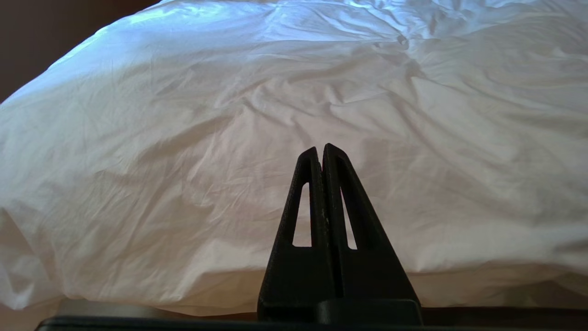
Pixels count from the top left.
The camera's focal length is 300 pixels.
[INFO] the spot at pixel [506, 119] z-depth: 35.0 centimeters
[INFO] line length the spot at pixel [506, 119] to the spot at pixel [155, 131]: 42.3 centimeters
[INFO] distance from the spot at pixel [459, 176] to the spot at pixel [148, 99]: 40.5 centimeters
